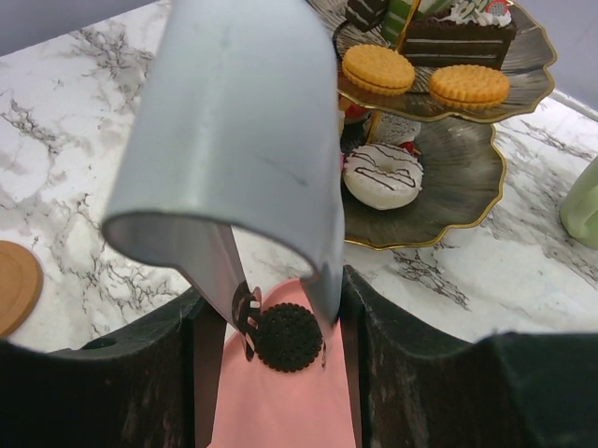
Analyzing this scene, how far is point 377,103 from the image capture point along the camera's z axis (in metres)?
0.215

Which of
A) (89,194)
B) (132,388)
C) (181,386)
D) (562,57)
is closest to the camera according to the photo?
(132,388)

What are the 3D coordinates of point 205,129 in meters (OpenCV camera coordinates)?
(-0.020, -0.020, 0.074)

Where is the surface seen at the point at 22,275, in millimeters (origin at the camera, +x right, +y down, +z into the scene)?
(-211, 37, 273)

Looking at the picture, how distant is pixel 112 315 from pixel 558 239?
386 millimetres

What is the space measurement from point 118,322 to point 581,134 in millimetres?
515

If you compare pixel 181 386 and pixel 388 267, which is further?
pixel 388 267

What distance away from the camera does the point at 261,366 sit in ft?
0.827

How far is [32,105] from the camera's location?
38.0cm

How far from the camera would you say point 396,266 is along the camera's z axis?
30.7cm

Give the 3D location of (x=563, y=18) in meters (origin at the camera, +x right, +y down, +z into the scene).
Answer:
(0.309, -0.247, 0.428)

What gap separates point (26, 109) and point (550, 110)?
1.940 feet

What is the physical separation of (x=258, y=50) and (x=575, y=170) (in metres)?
0.427

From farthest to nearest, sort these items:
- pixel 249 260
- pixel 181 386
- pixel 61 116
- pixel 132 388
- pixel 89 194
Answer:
1. pixel 61 116
2. pixel 89 194
3. pixel 249 260
4. pixel 181 386
5. pixel 132 388

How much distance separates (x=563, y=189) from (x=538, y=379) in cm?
42.0

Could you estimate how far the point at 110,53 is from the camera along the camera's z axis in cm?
43.7

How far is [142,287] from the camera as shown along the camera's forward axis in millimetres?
281

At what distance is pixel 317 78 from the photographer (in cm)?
9.7

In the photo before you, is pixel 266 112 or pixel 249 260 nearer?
pixel 266 112

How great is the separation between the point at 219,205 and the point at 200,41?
40 mm

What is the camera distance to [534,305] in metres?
0.296

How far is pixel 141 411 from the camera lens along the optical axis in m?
0.066

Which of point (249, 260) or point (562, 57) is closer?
point (249, 260)
